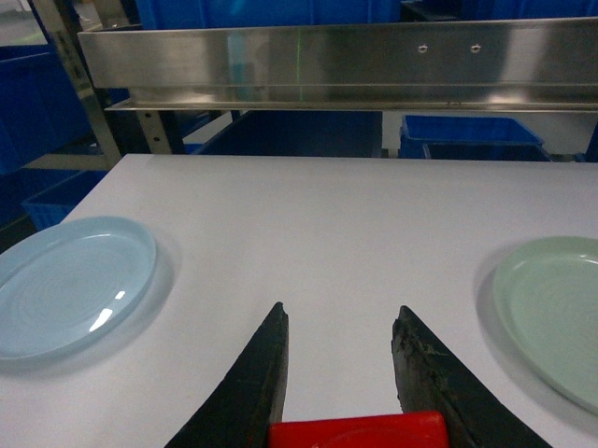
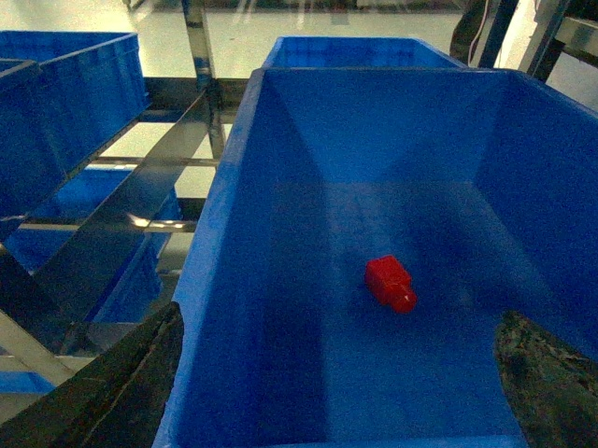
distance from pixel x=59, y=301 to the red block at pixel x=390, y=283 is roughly 33 cm
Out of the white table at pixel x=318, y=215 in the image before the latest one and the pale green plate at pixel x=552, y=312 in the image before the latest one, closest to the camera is the pale green plate.
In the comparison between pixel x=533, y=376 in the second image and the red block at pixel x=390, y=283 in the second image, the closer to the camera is pixel x=533, y=376 in the second image.
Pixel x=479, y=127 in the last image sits 54 cm from the camera.
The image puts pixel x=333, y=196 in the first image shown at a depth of 50 cm.
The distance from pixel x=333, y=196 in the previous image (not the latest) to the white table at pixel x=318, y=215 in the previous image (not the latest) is 4 cm.
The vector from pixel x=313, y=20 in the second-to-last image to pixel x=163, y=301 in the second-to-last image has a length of 36 cm.
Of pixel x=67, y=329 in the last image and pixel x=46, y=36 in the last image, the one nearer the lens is pixel x=67, y=329 in the last image.
